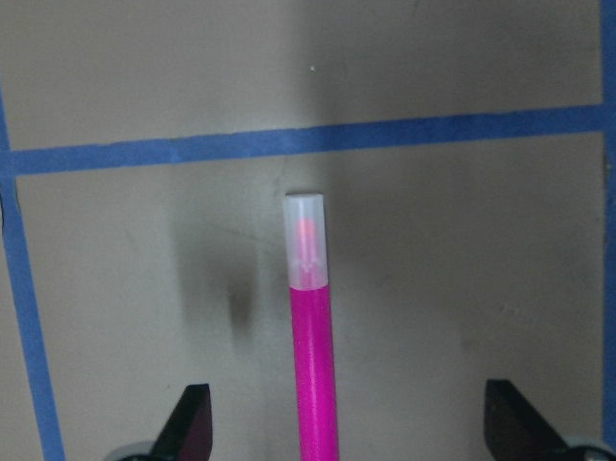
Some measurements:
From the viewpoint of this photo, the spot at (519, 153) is 16.5 centimetres away.
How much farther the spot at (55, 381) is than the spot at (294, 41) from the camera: 2.8 centimetres.
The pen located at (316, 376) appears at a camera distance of 17.7 centimetres.
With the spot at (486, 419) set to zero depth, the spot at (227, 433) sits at 4.8 centimetres.
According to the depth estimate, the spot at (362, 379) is 18.2 centimetres from the camera.
